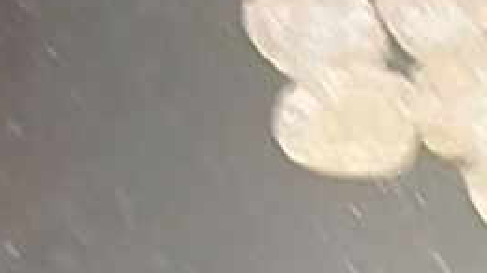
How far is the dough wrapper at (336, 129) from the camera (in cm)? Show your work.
Endpoints: (272, 125), (417, 126)
True size ≈ 8.1 cm
Size in pixels = sqrt((417 - 272)^2 + (126 - 125)^2) = 145 px
Focal length ≈ 1210 px
Depth = focal length * true size / size in pixels = 1210 * 8.1 / 145 = 67.6 cm
